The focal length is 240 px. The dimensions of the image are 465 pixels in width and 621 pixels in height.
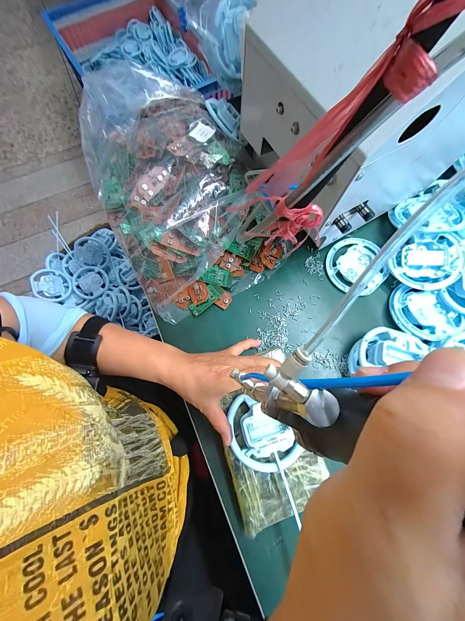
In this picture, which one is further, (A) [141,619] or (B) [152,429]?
(B) [152,429]

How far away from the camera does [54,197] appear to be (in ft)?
4.26

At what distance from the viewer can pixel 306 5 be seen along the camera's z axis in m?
0.22

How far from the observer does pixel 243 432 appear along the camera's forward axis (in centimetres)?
30.8

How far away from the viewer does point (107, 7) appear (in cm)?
105.8

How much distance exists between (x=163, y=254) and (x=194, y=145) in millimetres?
180

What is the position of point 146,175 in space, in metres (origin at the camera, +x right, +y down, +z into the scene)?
(-0.141, -0.222, 0.397)

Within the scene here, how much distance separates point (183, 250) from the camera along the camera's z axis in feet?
1.25

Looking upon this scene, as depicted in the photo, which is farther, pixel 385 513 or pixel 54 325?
pixel 54 325

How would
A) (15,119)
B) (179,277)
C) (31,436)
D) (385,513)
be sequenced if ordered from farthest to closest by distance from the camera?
(15,119) → (179,277) → (31,436) → (385,513)

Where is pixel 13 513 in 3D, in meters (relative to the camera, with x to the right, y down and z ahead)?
(-0.131, 0.121, 0.144)

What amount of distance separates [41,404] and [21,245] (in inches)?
56.69

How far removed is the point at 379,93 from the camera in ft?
0.36

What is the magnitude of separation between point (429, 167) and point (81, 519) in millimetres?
617

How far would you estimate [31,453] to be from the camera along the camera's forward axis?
6.35 inches

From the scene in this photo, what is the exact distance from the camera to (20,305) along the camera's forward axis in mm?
290

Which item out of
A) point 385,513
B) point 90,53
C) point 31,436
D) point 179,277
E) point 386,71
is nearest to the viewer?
point 385,513

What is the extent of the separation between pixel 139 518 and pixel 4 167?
1850 mm

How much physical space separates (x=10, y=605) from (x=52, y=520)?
0.04 meters

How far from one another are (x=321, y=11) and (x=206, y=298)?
33.5 centimetres

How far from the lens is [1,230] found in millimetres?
1235

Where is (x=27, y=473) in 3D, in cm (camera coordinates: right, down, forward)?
(-13.3, 10.6, 15.6)

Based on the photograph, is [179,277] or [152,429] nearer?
[152,429]
